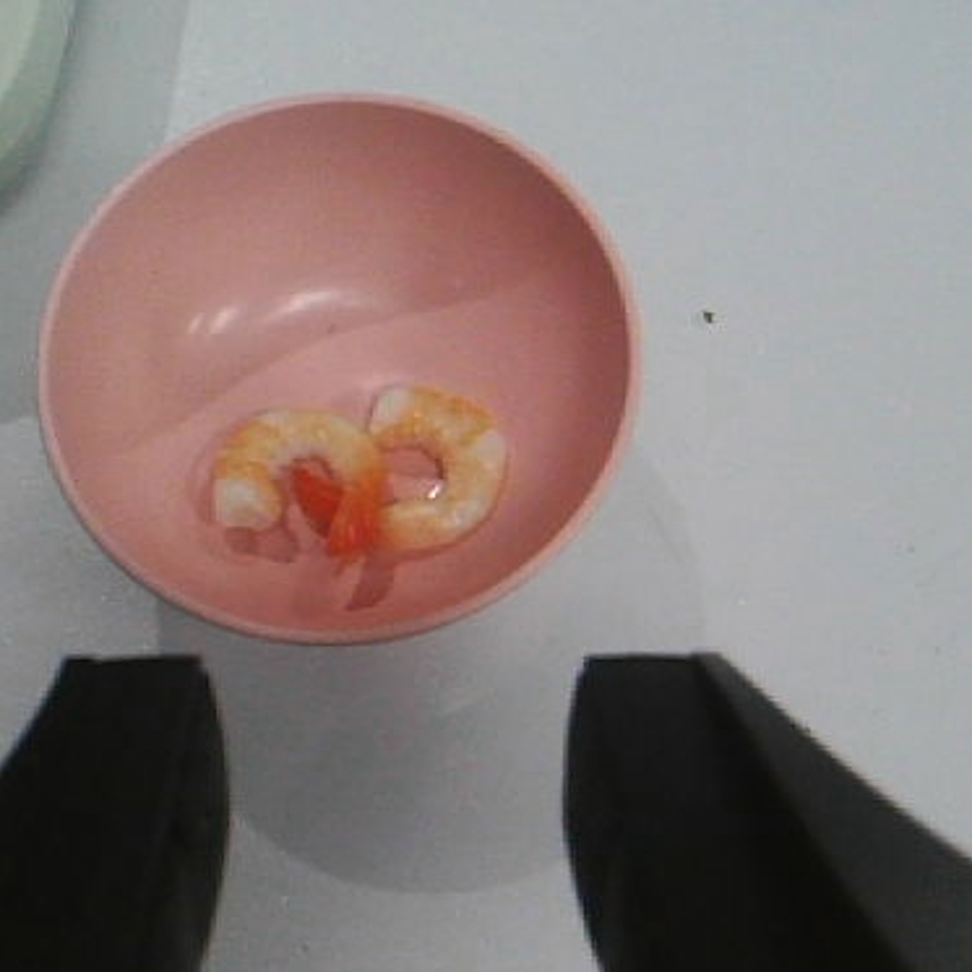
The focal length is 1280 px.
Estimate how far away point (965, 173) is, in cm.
36.7
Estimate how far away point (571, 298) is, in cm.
30.9
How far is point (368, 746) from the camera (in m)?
0.313
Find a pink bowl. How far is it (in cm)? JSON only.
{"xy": [316, 254], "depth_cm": 33.8}
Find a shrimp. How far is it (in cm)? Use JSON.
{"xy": [420, 418], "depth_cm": 32.7}
